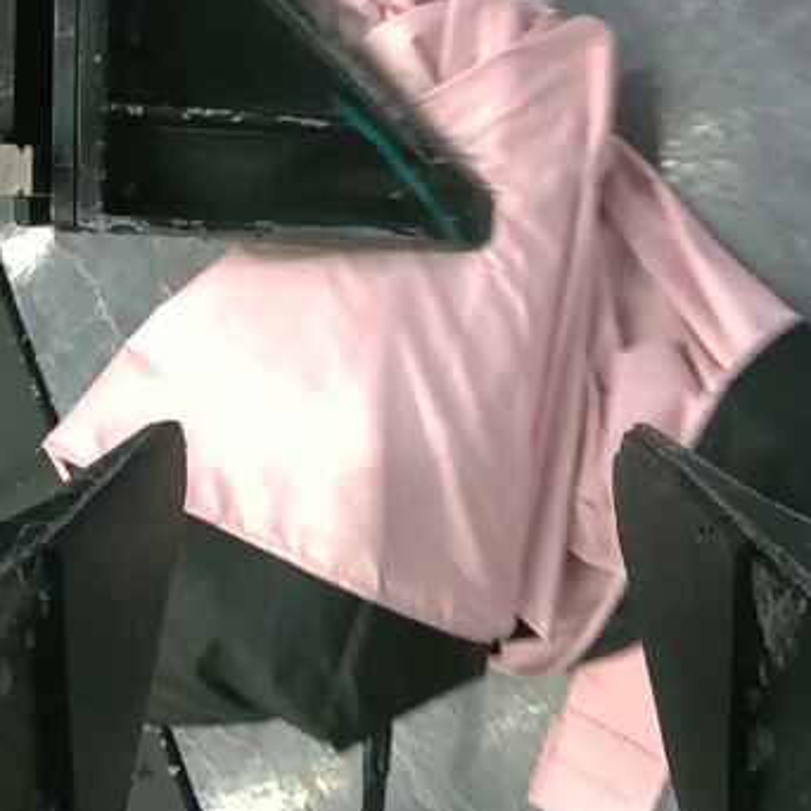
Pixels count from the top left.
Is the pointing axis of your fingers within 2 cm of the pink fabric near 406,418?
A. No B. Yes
A
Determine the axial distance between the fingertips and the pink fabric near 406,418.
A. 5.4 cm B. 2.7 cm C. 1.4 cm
B
